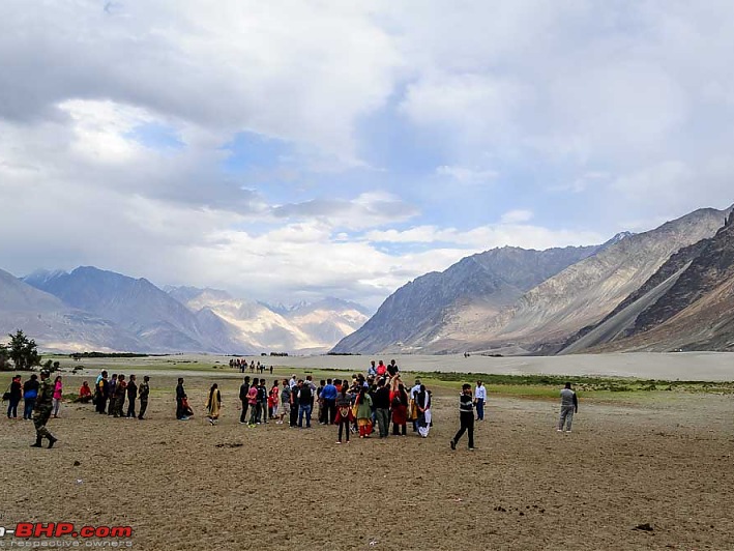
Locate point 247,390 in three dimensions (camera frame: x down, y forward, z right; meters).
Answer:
(4.82, 25.65, -4.96)

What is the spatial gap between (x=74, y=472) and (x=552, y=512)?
1115cm

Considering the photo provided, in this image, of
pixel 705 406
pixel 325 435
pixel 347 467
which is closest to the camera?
pixel 347 467

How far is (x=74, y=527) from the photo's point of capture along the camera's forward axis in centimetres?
1082

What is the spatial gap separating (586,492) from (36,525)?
37.3 feet

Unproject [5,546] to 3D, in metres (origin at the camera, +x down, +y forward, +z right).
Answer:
(4.36, 9.83, -5.82)

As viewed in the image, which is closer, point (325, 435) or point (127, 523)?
point (127, 523)

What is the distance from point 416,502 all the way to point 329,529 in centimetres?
263

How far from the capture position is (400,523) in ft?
38.1

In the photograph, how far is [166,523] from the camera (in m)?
11.2

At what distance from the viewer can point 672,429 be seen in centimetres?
2644

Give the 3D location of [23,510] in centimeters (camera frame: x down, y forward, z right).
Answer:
(447, 1164, -655)

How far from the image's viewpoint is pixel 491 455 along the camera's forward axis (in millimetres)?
18782

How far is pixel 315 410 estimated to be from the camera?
107 ft

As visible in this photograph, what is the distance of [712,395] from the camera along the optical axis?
159 feet

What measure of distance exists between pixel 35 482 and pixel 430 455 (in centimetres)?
1060

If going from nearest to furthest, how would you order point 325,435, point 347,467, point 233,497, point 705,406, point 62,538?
point 62,538 < point 233,497 < point 347,467 < point 325,435 < point 705,406

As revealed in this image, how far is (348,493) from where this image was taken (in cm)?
1376

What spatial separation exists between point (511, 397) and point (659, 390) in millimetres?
16903

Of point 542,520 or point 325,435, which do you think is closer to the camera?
point 542,520

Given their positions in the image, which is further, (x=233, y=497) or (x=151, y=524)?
(x=233, y=497)

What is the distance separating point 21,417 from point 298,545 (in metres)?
20.2

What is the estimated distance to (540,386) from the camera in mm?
60771
